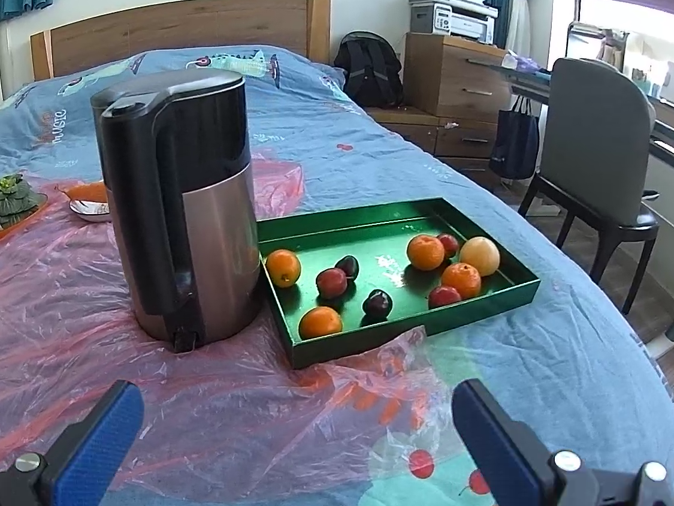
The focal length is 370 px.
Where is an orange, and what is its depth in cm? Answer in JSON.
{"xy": [319, 323], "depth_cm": 31.7}
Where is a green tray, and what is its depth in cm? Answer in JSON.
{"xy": [505, 296], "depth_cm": 34.8}
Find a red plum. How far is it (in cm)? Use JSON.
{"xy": [330, 282], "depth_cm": 37.6}
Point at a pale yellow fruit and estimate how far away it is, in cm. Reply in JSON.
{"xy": [480, 255], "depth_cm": 39.6}
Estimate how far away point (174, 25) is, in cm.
140.4
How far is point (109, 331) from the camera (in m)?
0.339
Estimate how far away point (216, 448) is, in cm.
24.2
